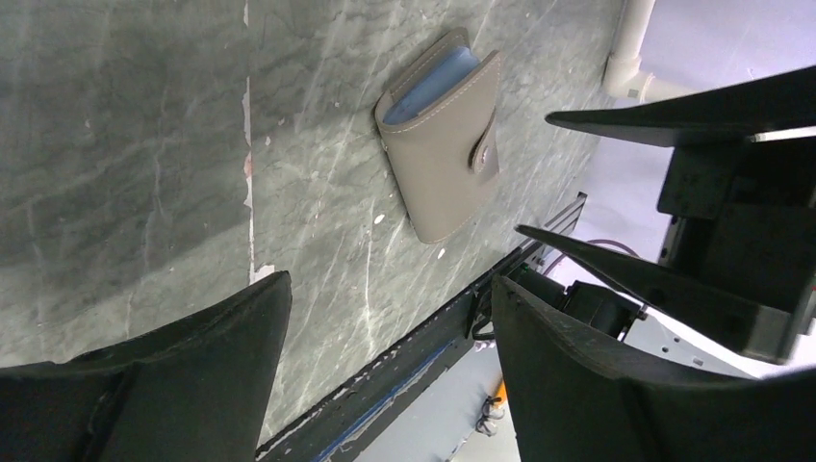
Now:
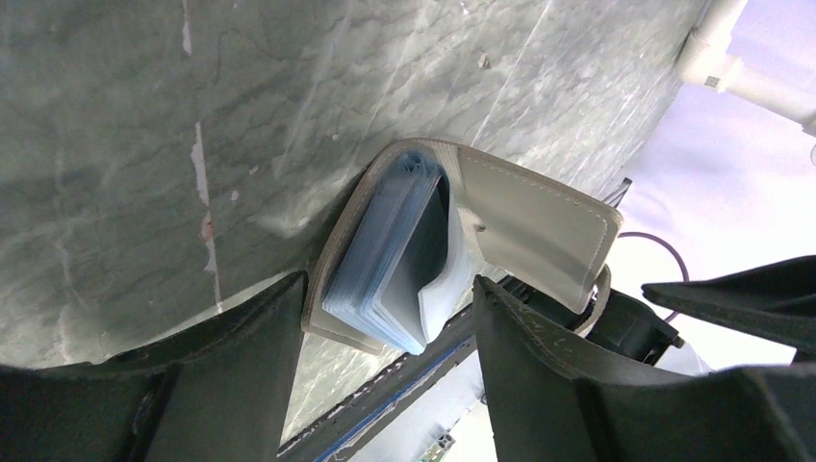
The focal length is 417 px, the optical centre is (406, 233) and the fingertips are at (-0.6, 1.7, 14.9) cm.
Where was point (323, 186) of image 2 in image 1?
[329, 145]
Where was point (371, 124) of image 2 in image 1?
[362, 98]
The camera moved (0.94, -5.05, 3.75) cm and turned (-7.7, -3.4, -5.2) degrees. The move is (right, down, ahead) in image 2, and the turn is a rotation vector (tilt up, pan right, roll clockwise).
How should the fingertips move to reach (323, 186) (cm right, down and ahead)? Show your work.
Match in image 1: (329, 145)
Lens distortion: small
Corrected for the turn = (329, 145) rotated by (7.7, 3.4, 5.2) degrees = (363, 80)
Disparity in y = 80 - 186 = -106 px
Pixels from centre = 80 - 233 = -153 px
Depth = (focal length * move down - pixels from centre * move ahead) / disparity = (417 * (-5.05) - (-153) * 3.75) / (-106) = (-2105.85 - (-573.75)) / (-106) = -1532.1 / (-106) = 14.5 cm
Right of the camera = (x - centre x) * depth / focal length = (323 - 406) * 14.5 / 417 = -2.9 cm
Down from the camera = (y - centre y) * depth / focal length = (186 - 233) * 14.5 / 417 = -1.6 cm
From the fingertips = (right, down, depth) - fingertips = (-2.9, -1.6, 14.5) - (-0.6, 1.7, 14.9) = (-2.3, -3.3, -0.4) cm
If I closed now, would that point be between the fingertips? no
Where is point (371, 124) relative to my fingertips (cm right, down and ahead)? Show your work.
Match in image 1: (362, 98)
Lens distortion: small
Corrected for the turn = (362, 98) rotated by (7.7, 3.4, 5.2) degrees = (401, 31)
Disparity in y = 31 - 124 = -93 px
Pixels from centre = 31 - 233 = -202 px
Depth = (focal length * move down - pixels from centre * move ahead) / disparity = (417 * (-5.05) - (-202) * 3.75) / (-93) = (-2105.85 - (-757.5)) / (-93) = -1348.35 / (-93) = 14.5 cm
Right of the camera = (x - centre x) * depth / focal length = (371 - 406) * 14.5 / 417 = -1.2 cm
Down from the camera = (y - centre y) * depth / focal length = (124 - 233) * 14.5 / 417 = -3.8 cm
From the fingertips = (right, down, depth) - fingertips = (-1.2, -3.8, 14.5) - (-0.6, 1.7, 14.9) = (-0.6, -5.5, -0.4) cm
If I closed now, would that point be between the fingertips? no
